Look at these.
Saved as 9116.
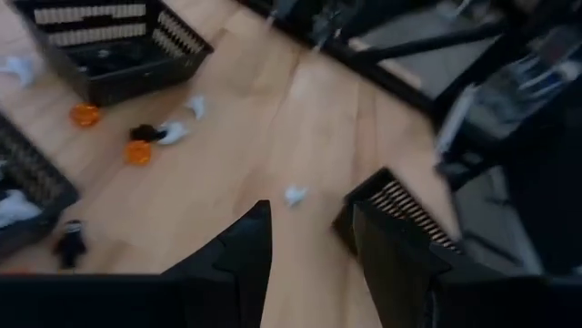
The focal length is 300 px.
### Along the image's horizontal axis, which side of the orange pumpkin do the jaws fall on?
right

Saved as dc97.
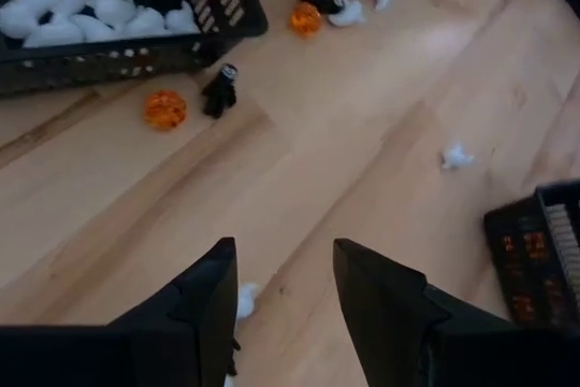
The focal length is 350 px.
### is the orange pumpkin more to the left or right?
left

